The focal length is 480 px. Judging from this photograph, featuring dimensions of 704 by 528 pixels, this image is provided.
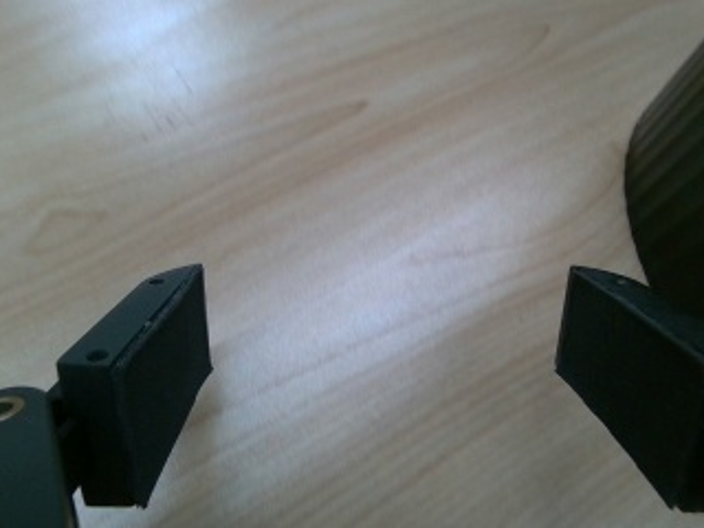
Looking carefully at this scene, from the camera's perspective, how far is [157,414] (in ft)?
0.244

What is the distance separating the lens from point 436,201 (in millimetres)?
151

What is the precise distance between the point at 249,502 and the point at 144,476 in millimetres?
42

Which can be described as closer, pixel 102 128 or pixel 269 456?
pixel 269 456

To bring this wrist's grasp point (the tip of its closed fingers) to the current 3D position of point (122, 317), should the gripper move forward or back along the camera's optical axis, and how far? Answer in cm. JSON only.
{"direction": "back", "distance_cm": 3.9}

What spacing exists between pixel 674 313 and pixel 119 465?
0.088 metres

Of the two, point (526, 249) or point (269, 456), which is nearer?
point (269, 456)

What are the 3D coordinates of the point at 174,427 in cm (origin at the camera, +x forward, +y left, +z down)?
(8.1, 3.0, 2.8)

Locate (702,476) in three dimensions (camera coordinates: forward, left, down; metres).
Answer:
(0.068, -0.049, 0.030)

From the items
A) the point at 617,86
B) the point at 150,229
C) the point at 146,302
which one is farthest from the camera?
the point at 617,86

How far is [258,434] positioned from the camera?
4.38 inches

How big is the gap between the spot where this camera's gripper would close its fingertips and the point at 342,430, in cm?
3.4

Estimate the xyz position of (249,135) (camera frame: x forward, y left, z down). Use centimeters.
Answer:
(15.1, 3.3, -4.1)

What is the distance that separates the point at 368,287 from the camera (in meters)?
0.133

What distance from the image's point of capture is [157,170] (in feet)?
0.459

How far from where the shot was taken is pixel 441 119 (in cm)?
16.8

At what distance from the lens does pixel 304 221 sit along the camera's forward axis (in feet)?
0.459

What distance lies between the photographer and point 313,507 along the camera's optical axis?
10.6 cm

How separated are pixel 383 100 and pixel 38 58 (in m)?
0.115

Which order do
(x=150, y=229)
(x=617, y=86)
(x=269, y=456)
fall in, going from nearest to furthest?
(x=269, y=456), (x=150, y=229), (x=617, y=86)

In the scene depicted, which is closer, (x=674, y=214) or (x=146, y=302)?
(x=146, y=302)

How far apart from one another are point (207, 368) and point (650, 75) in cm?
20.8

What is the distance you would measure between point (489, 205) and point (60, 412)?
5.06 inches

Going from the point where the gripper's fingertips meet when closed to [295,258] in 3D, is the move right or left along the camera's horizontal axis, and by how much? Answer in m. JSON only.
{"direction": "left", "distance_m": 0.023}

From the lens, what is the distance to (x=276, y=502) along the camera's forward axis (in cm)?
10.5

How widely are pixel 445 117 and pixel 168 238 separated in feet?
0.336

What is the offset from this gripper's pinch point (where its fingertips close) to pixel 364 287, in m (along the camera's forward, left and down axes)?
(0.020, 0.004, -0.001)
